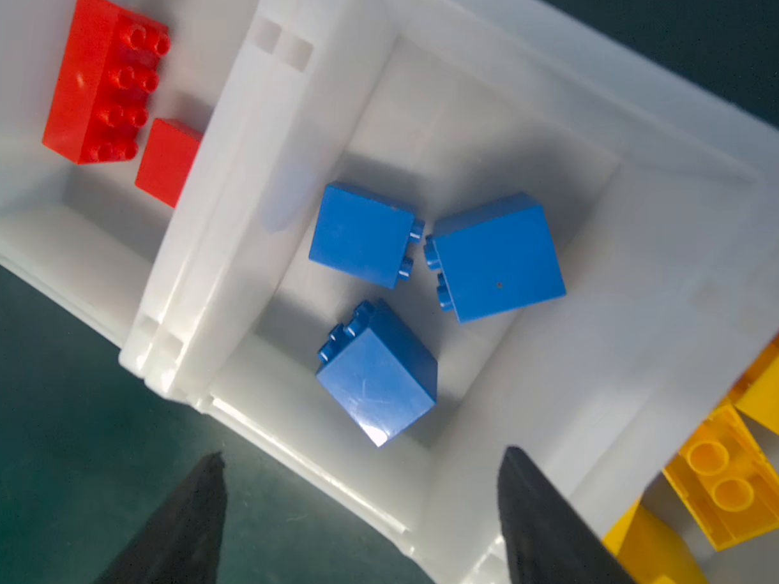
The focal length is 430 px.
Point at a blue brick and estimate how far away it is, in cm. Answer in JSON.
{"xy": [368, 229], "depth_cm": 17.5}
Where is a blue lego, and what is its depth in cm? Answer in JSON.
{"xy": [491, 255], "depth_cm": 15.2}
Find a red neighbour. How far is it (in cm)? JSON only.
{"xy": [117, 45], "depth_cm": 17.6}
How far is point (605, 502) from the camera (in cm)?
11.6
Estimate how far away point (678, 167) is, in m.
0.122
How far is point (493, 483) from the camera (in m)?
0.134
